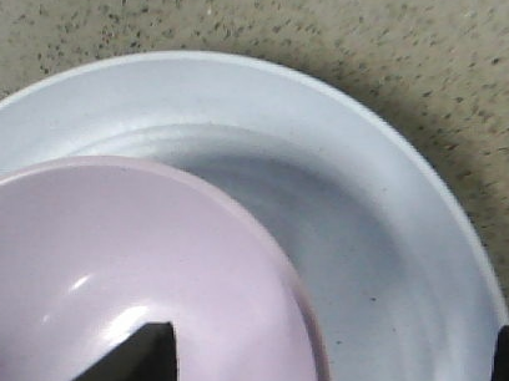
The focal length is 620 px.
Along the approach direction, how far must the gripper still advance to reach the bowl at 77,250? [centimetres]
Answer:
6.9 centimetres
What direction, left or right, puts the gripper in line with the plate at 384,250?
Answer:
right
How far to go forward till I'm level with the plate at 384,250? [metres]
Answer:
0.066 metres
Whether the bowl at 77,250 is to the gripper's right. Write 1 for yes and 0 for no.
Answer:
0
